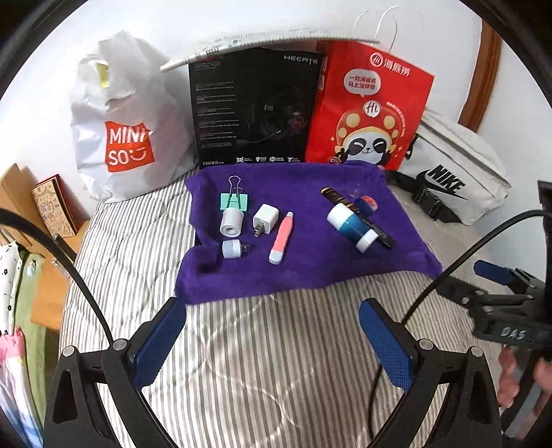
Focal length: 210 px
Operator: Locate a purple towel and estimate the distance from the camera (mm). Not visible? Then just say 'missing'.
Robot: (310, 272), 232 mm
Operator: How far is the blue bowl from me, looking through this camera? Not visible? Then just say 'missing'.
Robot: missing
Operator: Where in the image can you see the mint-green binder clip? Not visible? Then just say 'missing'.
Robot: (234, 202)
Operator: Where along the depth axis is the black Hecate headset box, counting from the camera? Not visible? Then just say 'missing'.
Robot: 300 mm
